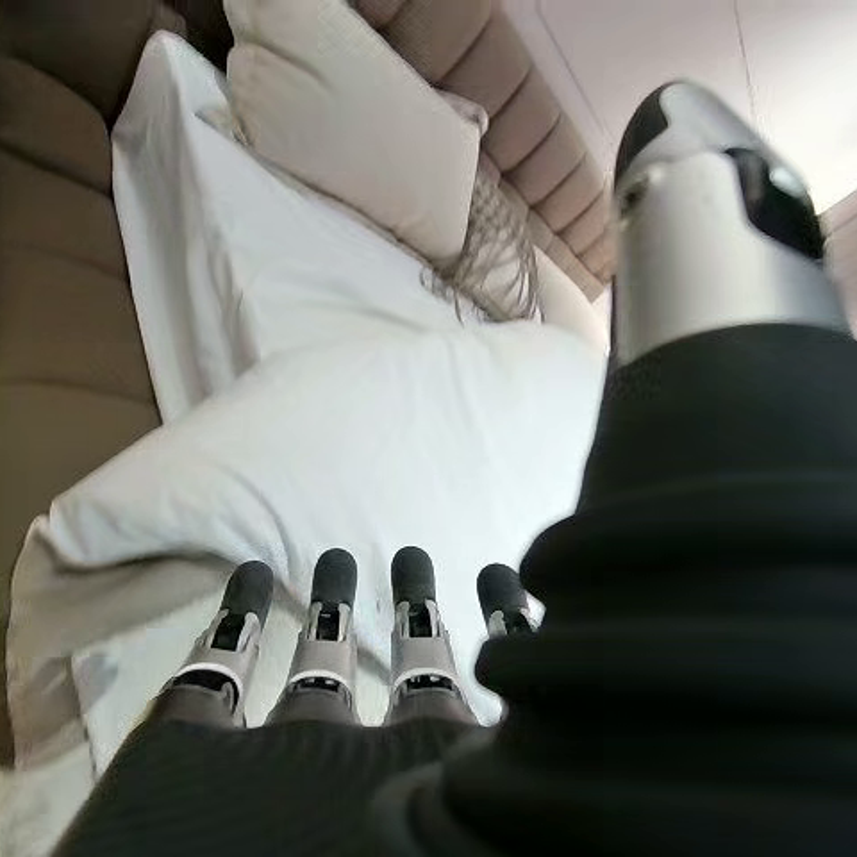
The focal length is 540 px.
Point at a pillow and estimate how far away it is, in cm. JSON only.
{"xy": [329, 106], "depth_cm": 86.7}
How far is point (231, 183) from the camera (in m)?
0.739
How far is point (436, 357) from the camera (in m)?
0.615
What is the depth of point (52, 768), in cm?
35.8
